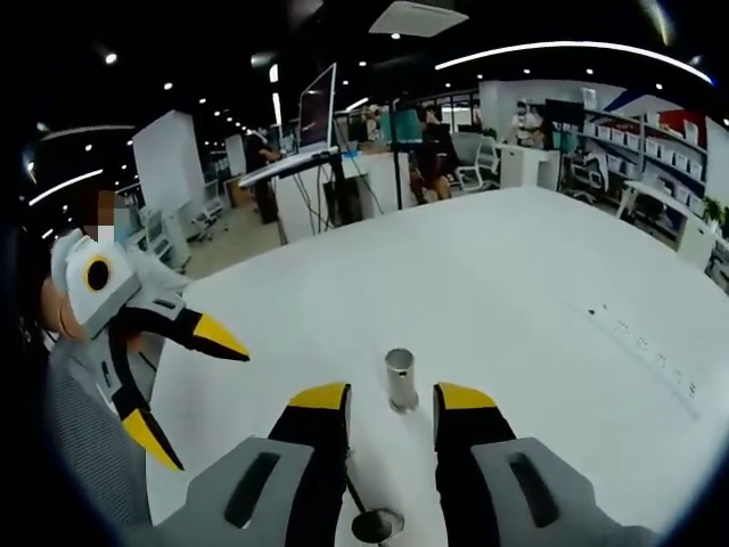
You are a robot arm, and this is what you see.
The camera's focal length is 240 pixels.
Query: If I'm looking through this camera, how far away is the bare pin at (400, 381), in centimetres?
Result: approx. 15.7 cm
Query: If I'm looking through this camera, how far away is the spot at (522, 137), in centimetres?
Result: approx. 326.0 cm
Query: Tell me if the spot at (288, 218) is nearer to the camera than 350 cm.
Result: yes
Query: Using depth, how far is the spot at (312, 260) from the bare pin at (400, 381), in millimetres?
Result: approx. 325 mm
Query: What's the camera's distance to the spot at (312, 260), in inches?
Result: approx. 17.1 in
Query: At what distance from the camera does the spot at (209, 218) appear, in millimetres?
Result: approx. 3092 mm
